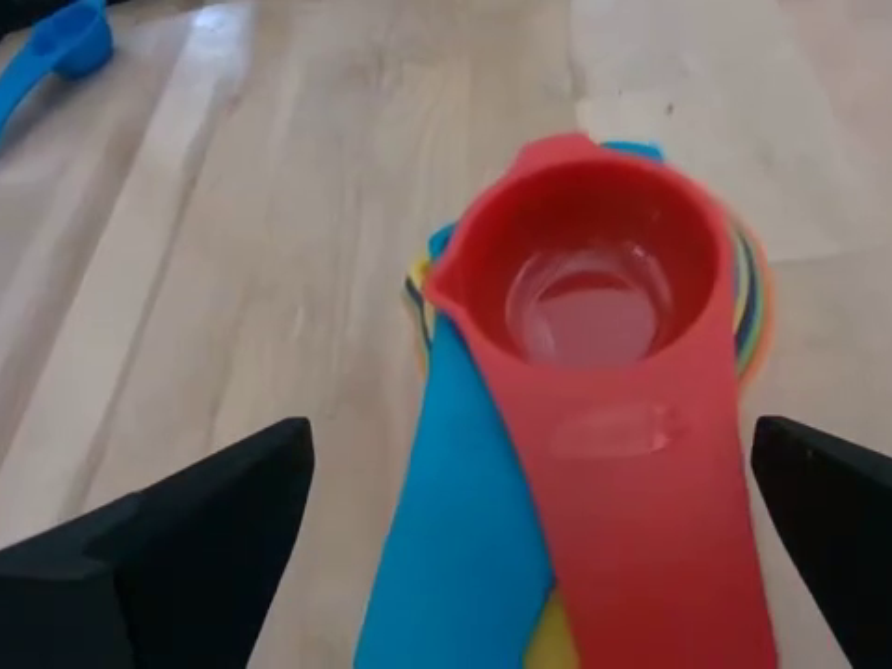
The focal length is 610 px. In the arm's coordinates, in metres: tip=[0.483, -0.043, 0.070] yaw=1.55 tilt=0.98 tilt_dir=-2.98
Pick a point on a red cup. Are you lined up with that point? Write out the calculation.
Red cup: pixel (591, 279)
Spot straight below the gripper: (575, 543)
Offset right in the picture ~ 0.014 m
Offset up in the picture ~ 0.048 m
Picture right, in the arm's axes = (cos(yaw), sin(yaw)) = (cos(1.55), sin(1.55)) = (0.021, 1.000)
Picture up, in the arm's axes = (-sin(yaw), cos(yaw)) = (-1.000, 0.021)
Move = offset right * picture right + offset up * picture up = 0.014 * (0.021, 1.000) + 0.048 * (-1.000, 0.021) = (-0.048, 0.015) m
Goal = tip + move = (0.483, -0.043) + (-0.048, 0.015) = (0.435, -0.028) m
Length of the move = sqrt((-0.048)**2 + 0.015**2) = 0.050 m
Lined up (within 0.02 m)? 0.050 >= 0.02, so no
